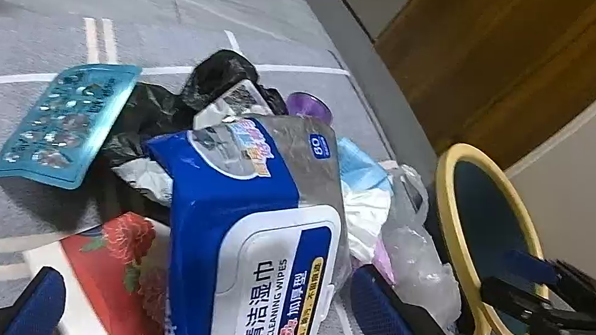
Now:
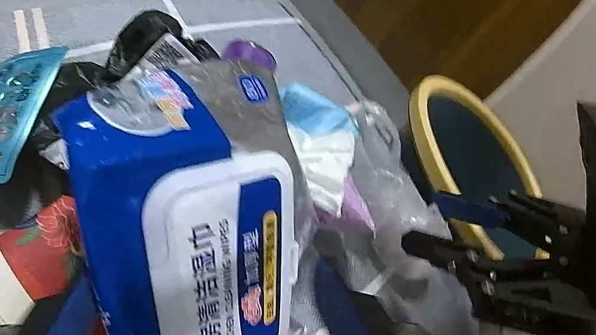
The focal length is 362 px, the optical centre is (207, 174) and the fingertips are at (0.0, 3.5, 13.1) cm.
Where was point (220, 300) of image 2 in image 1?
[264, 327]
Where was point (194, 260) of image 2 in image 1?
[253, 290]
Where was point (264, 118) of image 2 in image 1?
[326, 174]
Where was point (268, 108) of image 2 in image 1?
[329, 166]
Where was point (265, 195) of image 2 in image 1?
[318, 241]
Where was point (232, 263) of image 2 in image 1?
[282, 296]
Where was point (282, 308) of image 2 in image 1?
out of view
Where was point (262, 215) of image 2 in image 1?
[313, 259]
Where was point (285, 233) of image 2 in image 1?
[326, 276]
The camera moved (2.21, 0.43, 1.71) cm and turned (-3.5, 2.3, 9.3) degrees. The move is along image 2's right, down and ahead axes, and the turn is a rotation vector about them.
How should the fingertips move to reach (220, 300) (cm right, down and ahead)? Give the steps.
Same point in image 1: (264, 327)
Lens distortion: too large to triangulate
Depth ≈ 12.4 cm
Right of the camera ≈ 0.4 cm
Down from the camera ≈ 4.5 cm
Offset = (right, down, depth) - fingertips = (0.4, 4.5, 12.4) - (0.0, 3.5, 13.1) = (0.4, 1.0, -0.7) cm
Would the fingertips close on that exact spot? yes
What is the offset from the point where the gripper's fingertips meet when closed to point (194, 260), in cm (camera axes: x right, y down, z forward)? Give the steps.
Same point in image 1: (253, 290)
Lens distortion: small
With the camera's turn undone = (253, 290) rotated by (3.5, -2.3, -9.3) degrees = (254, 258)
Parallax in x = 254 - 194 = 60 px
Pixels from centre = 254 - 207 = 47 px
Depth = (focal length * move right - pixels from centre * move ahead) / parallax = (362 * 2.21 - 47 * 1.71) / 60 = (800.02 - 80.37) / 60 = 719.65 / 60 = 12.0 cm
Right of the camera = (x - centre x) * depth / focal length = (194 - 207) * 12.0 / 362 = -0.4 cm
Down from the camera = (y - centre y) * depth / focal length = (260 - 174) * 12.0 / 362 = 2.9 cm
Offset = (right, down, depth) - fingertips = (-0.4, 2.9, 12.0) - (0.0, 3.5, 13.1) = (-0.4, -0.6, -1.1) cm
Would the fingertips close on that exact spot? yes
